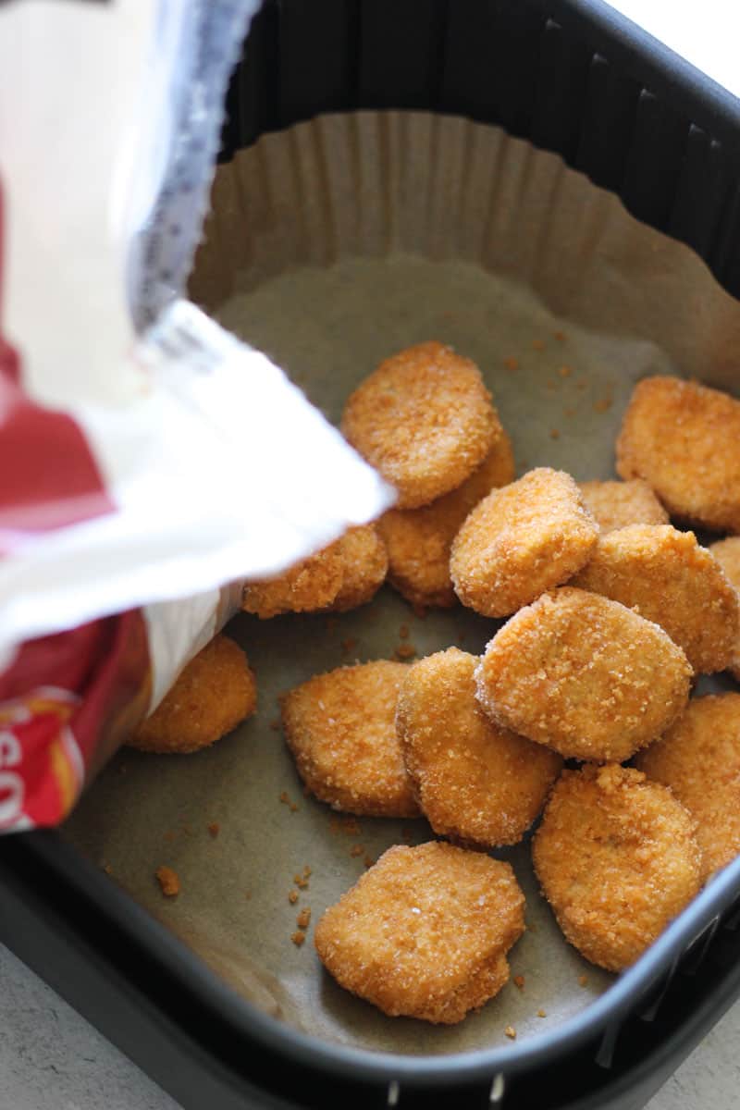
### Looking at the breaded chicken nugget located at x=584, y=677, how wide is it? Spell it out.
Four centimetres

